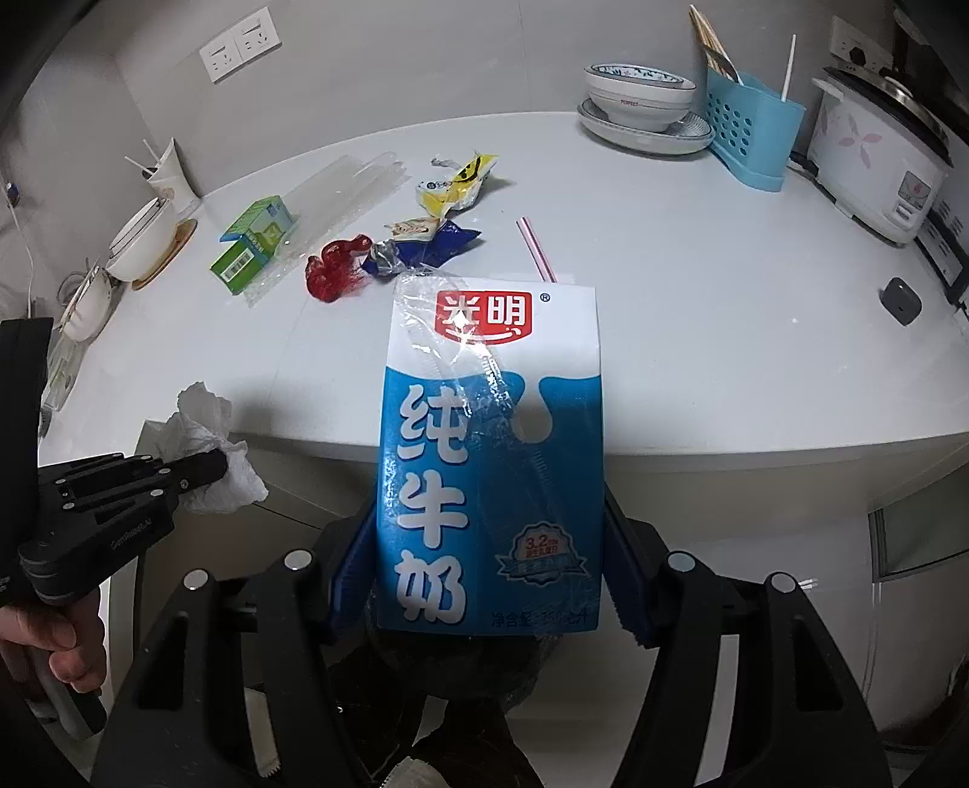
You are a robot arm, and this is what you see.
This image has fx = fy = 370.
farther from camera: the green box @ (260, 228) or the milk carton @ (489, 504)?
The green box.
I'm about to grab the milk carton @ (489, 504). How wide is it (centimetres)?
6.0 centimetres.
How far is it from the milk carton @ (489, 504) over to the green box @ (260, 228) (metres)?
0.403 metres.
